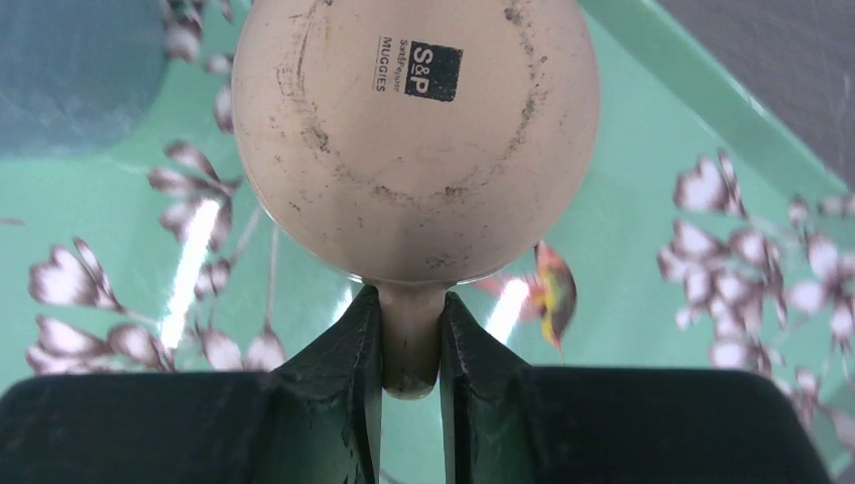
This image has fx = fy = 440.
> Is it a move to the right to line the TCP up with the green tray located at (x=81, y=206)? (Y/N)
N.
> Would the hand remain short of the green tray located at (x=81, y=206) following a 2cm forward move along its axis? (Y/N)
Y.
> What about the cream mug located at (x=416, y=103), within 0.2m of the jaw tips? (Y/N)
Y.
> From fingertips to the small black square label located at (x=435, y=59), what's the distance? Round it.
0.08m.
